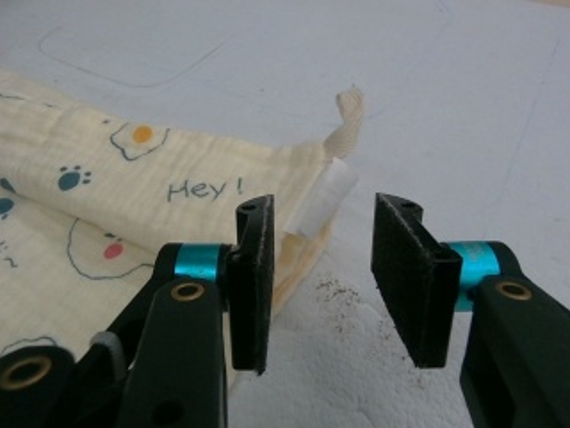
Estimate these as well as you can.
### Next: depth of the surface at (84,77) minus depth of the surface at (547,275). I need it in inches. A rough figure will do.
5

### If you measured from the camera, how much farther would the surface at (344,263) be than the surface at (168,254)? I need it in inches. A rough figure will do.
3

### camera to the surface at (476,109) distance pls
I need it in inches. A rough figure will do.
9

### In the actual world, the surface at (4,197) is how far from the surface at (168,254)? I need it in inches. A rough figure will do.
7

### For this image, determine the depth of the surface at (4,197). I need it in inches. A rough figure will do.
8

### The surface at (547,275) and the surface at (344,263): distance? I need it in inches. A rough figure will do.
3

